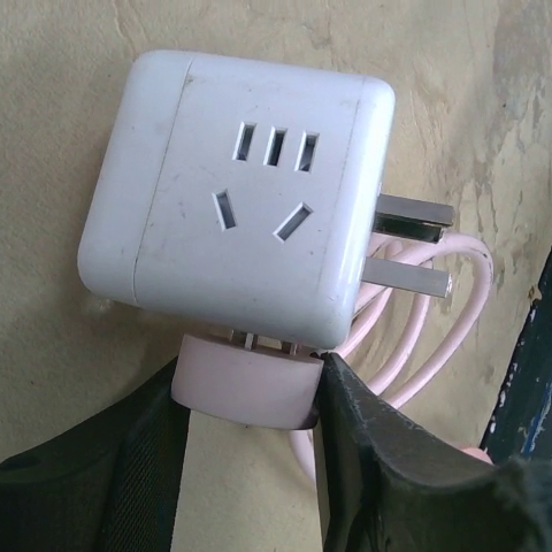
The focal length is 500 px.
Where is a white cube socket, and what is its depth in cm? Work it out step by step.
Pixel: (228, 229)
Edge pixels: (105, 158), (373, 219)
Size in the image = √((373 − 105)² + (219 − 158)²) = 275 px
Physical size ≈ 5.6 cm
Distance from the camera = focal length × physical size / size in the image = 500 × 5.6 / 275 = 10.2 cm
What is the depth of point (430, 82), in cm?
24.7
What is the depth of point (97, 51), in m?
0.132
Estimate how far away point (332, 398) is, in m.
0.107
